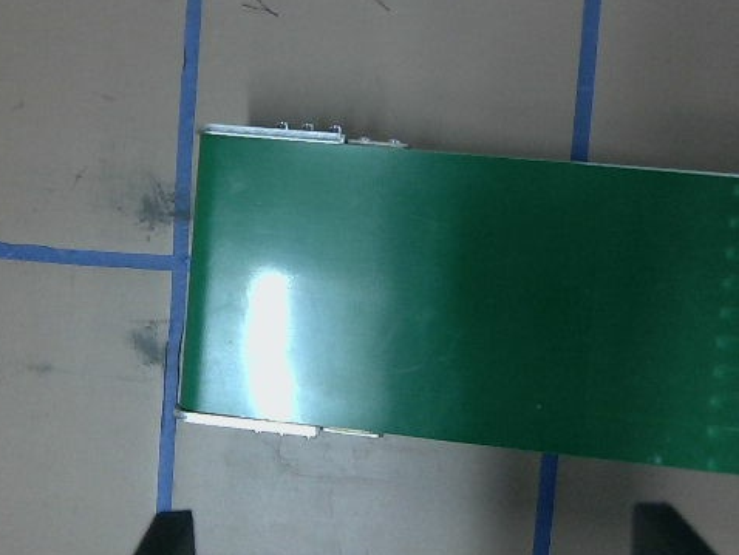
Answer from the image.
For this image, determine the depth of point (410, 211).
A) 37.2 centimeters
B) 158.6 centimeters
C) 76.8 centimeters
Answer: A) 37.2 centimeters
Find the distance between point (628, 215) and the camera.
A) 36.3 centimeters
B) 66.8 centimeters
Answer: A) 36.3 centimeters
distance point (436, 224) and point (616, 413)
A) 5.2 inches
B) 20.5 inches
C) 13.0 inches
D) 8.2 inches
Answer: A) 5.2 inches
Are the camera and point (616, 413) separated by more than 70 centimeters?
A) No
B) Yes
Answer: A) No
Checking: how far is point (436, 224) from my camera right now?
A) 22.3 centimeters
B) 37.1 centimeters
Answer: B) 37.1 centimeters
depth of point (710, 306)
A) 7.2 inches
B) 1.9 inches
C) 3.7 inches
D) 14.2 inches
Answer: D) 14.2 inches
